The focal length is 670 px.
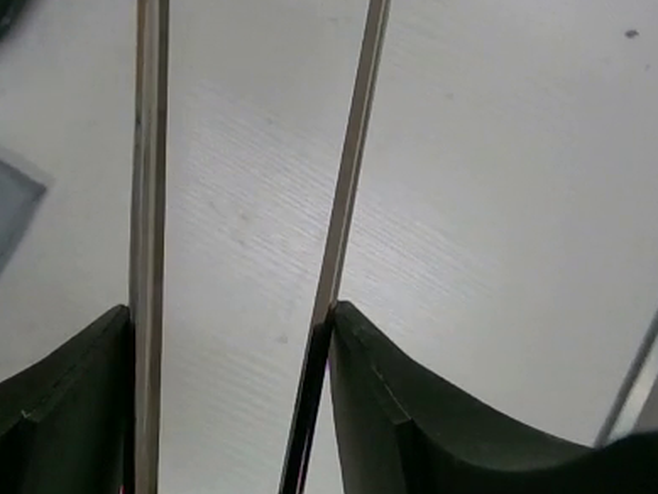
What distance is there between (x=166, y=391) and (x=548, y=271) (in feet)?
0.708

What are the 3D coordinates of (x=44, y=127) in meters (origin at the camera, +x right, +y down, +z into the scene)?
(-0.146, -0.061, 0.328)

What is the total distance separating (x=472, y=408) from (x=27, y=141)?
11.88 inches

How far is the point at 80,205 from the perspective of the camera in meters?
0.331

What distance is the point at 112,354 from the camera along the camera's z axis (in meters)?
0.119

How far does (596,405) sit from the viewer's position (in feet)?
1.255

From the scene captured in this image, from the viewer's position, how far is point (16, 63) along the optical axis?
12.84 inches

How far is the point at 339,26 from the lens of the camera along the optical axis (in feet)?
1.184

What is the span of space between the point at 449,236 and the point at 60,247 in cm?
20.5

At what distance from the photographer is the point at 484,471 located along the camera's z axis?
0.163ft

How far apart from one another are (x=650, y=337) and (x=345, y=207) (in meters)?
0.187

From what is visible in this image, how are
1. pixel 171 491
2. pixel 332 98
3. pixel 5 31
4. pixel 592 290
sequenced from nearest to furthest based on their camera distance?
1. pixel 5 31
2. pixel 171 491
3. pixel 332 98
4. pixel 592 290

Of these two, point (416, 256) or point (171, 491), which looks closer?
point (171, 491)

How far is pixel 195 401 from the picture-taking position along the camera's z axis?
1.112ft

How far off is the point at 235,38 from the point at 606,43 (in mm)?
210

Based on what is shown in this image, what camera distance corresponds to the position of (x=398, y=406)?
3.50 inches

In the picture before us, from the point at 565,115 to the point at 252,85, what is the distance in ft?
0.576

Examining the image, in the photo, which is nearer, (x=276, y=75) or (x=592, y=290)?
(x=276, y=75)

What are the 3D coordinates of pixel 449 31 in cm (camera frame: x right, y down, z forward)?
(6.5, -11.9, 37.4)

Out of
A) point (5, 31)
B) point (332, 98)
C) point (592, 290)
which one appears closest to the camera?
point (5, 31)

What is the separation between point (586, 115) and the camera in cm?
38.8

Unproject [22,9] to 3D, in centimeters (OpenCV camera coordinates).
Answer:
(-15.8, -12.3, 32.8)

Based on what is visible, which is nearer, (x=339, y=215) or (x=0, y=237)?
(x=0, y=237)
